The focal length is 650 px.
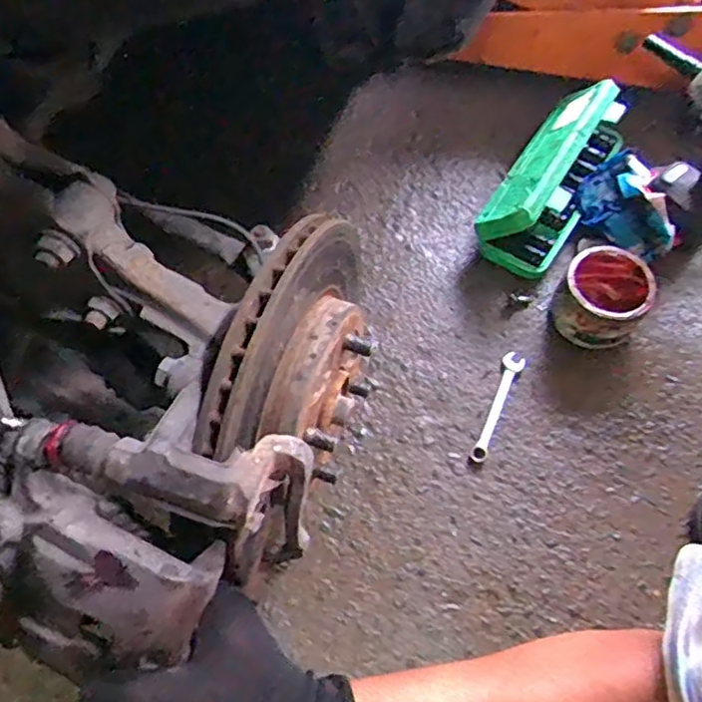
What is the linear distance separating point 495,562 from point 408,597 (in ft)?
0.332

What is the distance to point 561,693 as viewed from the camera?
0.366m

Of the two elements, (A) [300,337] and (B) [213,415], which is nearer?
(B) [213,415]

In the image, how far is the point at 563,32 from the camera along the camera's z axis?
958mm

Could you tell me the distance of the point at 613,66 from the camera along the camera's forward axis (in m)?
0.986

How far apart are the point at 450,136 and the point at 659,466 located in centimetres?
53.6

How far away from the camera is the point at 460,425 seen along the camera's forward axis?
30.34 inches

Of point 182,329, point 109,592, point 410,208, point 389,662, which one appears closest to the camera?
point 109,592

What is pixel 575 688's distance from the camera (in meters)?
0.367

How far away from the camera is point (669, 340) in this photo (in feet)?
2.697

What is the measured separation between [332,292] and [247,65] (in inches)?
13.37

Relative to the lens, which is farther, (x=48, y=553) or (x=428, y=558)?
(x=428, y=558)

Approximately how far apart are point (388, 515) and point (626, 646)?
35.9 cm

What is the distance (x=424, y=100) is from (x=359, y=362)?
0.434 metres

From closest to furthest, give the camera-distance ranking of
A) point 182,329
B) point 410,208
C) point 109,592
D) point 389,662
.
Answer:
point 109,592, point 182,329, point 389,662, point 410,208

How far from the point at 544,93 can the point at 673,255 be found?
1.007 feet

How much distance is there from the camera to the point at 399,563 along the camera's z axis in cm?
70.1

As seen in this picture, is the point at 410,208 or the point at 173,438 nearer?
the point at 173,438

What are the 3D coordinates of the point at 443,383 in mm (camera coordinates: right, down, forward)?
(112, 39, 794)

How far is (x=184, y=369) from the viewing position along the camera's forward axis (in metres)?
0.360

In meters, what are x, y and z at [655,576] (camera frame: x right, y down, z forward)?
(0.323, 0.240, 0.692)

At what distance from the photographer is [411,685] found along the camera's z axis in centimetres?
37.8

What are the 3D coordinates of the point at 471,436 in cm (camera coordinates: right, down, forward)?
(14.0, 10.0, 76.1)
